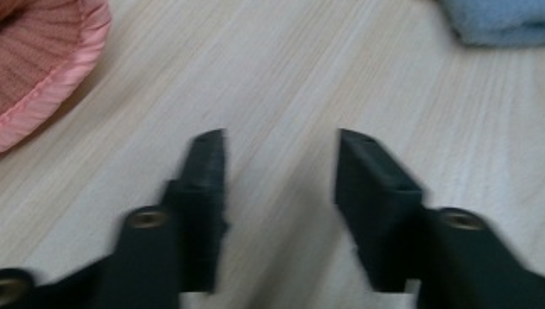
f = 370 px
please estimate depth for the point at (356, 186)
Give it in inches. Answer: It's 3.4 in away.
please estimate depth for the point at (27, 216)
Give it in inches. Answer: It's 4.3 in away.
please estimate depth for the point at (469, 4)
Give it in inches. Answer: It's 5.5 in away.
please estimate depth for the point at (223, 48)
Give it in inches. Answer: It's 5.4 in away.
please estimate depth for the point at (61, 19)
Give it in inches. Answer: It's 4.1 in away.
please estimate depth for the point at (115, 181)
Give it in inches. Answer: It's 4.5 in away.
